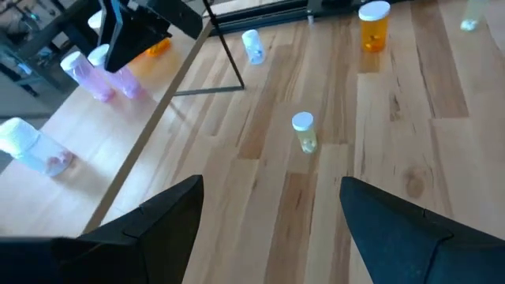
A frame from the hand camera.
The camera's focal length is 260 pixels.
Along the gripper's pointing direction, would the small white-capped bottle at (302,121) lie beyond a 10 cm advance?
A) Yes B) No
A
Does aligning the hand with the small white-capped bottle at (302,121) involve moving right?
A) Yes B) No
A
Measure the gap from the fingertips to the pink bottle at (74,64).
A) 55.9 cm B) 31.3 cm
B
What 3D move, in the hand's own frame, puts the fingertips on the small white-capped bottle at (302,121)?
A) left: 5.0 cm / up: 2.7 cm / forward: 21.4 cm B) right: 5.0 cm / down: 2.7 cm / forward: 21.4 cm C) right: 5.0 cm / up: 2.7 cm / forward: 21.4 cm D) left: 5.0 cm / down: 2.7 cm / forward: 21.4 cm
B
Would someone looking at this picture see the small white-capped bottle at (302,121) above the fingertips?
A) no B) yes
B
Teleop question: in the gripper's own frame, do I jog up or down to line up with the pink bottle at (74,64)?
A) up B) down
A
